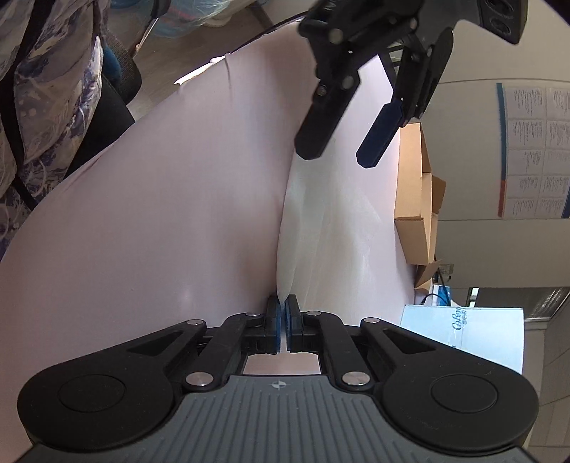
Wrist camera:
> Report the point-to-point distance between the spot at pixel <304, 233> and the folded strip at <299, 228>.
~0.007 m
> Report the point-to-point distance between the spot at pixel <219, 345> and the spot at pixel <166, 228>.
~0.059 m
> Report the point-to-point distance between the spot at pixel <466, 108> and the spot at pixel <326, 229>.
~1.653 m
> Report the point-to-point distance between the spot at pixel <211, 166> and the spot at pixel <331, 347>.
~0.101 m
> I'm trying to figure out if the folded strip at <299, 228> or the spot at pixel <466, 108> is closer to the camera. Which?
The folded strip at <299, 228> is closer.
> Which one is closer to the lens, the spot at pixel <219, 345> or the spot at pixel <166, 228>, in this image?
The spot at pixel <219, 345> is in front.
